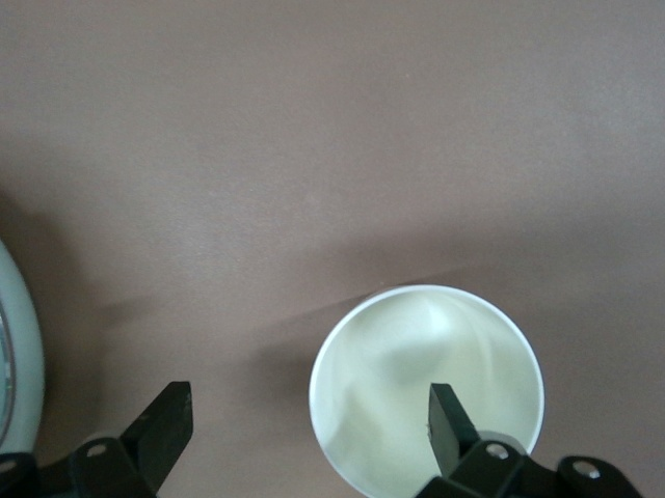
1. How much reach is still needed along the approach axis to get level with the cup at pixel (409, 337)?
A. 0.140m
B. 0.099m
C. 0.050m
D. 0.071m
C
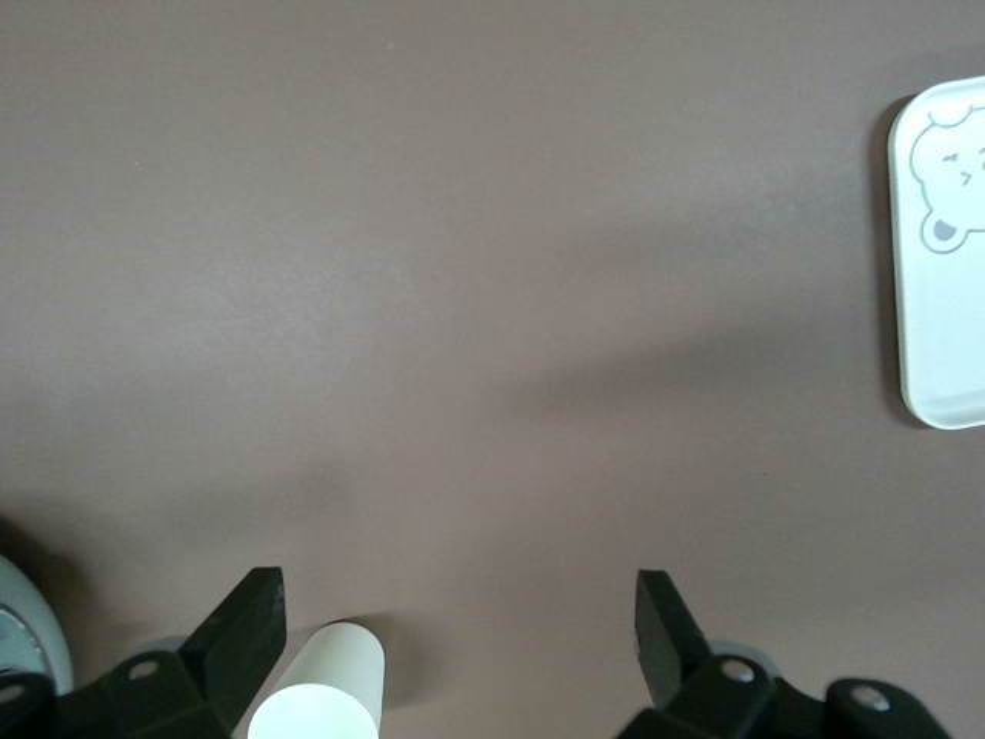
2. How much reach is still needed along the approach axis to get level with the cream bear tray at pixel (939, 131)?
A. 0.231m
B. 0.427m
A
